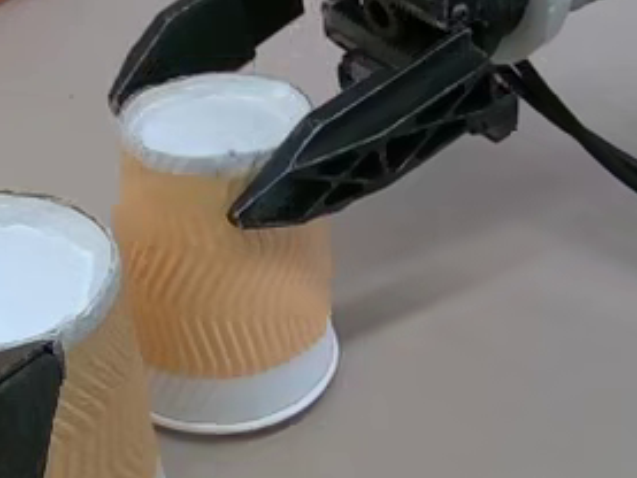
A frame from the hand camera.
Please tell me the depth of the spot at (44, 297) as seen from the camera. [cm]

18.5 cm

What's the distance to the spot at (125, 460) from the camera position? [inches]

8.2 in

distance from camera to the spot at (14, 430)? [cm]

8.5 cm

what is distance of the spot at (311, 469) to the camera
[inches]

9.9 in

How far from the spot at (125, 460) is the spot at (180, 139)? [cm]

7.9 cm

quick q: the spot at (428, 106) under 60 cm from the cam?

yes

